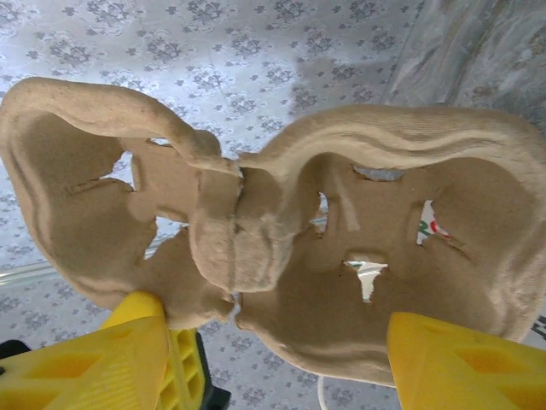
In this picture, how far from the camera is pixel 498,393?
Maybe 5.5 cm.
How far away from the viewer does pixel 470,35 sit?
I'd estimate 47.6 cm.
Estimate, in the real 3D scene, the distance from pixel 498,393 to pixel 470,35.
Roughly 56.0 cm in a straight line.
How far is pixel 192,195 from me, looking through this camera?
Its depth is about 15.8 cm.
